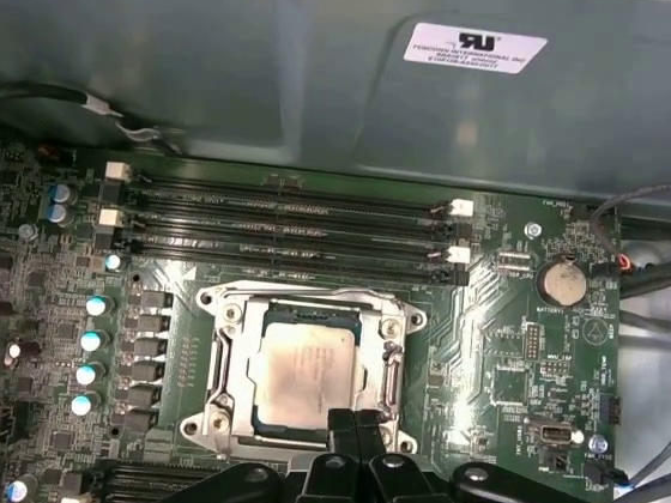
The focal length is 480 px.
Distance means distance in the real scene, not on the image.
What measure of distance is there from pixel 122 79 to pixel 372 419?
0.13 meters

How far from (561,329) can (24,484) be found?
0.783 feet

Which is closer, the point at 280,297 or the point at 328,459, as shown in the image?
the point at 328,459

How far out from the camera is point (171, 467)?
0.20 metres

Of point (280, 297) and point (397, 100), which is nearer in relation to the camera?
point (397, 100)

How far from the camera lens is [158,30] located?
0.397 ft

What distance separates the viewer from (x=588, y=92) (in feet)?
0.42

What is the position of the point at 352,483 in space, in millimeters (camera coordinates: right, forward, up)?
(4, 102, -50)

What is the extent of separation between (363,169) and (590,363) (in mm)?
137

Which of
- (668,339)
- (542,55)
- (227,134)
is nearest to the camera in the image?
(542,55)

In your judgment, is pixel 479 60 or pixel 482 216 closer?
pixel 479 60

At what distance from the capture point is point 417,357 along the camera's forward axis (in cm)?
21.4

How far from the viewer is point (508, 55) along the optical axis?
0.374 ft

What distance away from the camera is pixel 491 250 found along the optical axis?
22.2 centimetres

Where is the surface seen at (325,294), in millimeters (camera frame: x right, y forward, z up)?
(-5, 211, -19)

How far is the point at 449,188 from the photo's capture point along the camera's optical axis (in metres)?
0.22

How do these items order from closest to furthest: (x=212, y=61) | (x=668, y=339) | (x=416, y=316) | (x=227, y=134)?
(x=212, y=61)
(x=227, y=134)
(x=416, y=316)
(x=668, y=339)

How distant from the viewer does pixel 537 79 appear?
0.12 m

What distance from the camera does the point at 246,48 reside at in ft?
0.41

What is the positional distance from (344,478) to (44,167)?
19.1 cm

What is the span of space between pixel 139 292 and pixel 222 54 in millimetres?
118

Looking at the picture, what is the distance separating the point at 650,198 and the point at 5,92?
262mm

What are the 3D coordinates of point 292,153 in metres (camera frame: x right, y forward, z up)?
(-0.018, 0.206, 0.042)
